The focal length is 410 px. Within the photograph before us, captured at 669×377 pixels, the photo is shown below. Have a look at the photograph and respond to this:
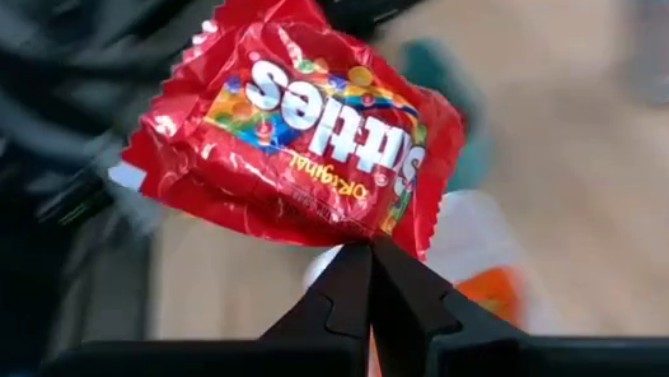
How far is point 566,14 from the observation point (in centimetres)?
40.5

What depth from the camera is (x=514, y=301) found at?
29.5cm

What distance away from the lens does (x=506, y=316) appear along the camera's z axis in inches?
11.47

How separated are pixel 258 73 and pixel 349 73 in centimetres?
2.3

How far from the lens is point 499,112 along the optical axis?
393 millimetres

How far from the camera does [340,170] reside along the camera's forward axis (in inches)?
3.84

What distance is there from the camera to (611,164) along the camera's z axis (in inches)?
12.57

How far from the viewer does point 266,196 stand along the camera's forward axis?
0.304ft

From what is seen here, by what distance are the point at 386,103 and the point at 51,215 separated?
0.787 metres

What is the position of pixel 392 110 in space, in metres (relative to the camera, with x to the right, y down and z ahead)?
(0.015, -0.020, 0.105)

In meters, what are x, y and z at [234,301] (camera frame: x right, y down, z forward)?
(-0.109, 0.123, 0.451)

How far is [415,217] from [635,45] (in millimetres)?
280

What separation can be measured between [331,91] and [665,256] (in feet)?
0.958

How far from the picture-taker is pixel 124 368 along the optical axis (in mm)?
35

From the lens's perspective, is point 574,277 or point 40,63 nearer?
point 574,277

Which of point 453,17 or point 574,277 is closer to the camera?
point 574,277

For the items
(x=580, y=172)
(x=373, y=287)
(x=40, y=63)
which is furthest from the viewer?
(x=40, y=63)

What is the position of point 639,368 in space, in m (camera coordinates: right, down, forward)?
(0.026, 0.016, 0.036)

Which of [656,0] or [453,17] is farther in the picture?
[453,17]

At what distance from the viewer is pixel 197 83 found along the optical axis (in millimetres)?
91

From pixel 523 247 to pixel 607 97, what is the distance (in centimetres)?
15.0

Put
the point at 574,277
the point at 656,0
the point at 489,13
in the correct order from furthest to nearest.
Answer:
the point at 489,13, the point at 574,277, the point at 656,0

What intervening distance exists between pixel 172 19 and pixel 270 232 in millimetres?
995
